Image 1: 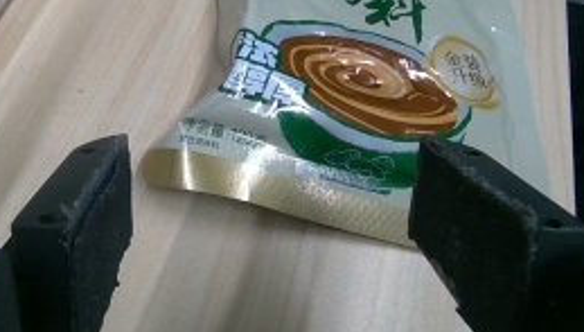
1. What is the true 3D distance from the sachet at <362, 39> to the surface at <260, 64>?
42 mm.
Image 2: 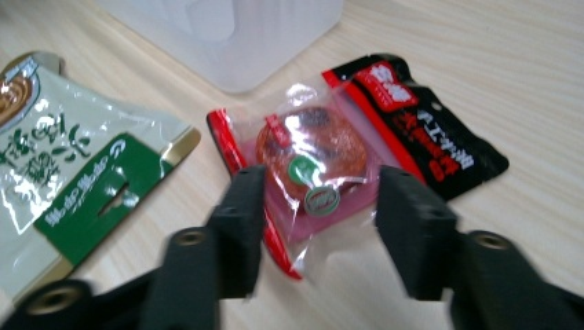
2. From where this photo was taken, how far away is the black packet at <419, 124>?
181 mm.
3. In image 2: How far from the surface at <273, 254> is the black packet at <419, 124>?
116 mm.
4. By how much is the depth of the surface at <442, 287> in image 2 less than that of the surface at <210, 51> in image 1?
88 mm.
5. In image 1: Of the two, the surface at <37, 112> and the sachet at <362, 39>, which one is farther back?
The sachet at <362, 39>.
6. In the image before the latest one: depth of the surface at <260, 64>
136 mm.
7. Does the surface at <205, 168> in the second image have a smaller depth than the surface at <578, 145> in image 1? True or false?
True.
